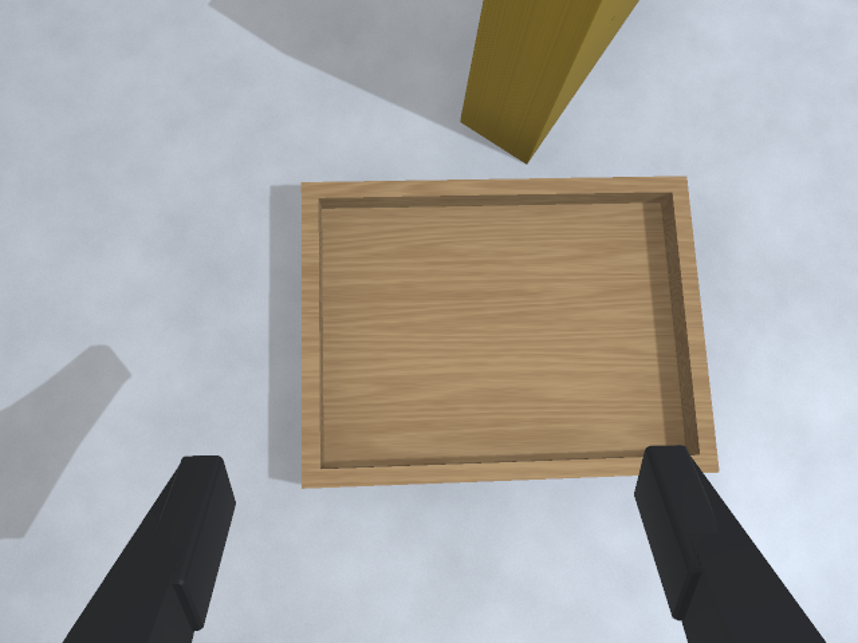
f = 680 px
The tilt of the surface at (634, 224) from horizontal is 0°.
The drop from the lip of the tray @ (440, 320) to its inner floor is 16 millimetres.
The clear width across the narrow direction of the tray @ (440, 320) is 134 millimetres.
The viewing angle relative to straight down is 11°.
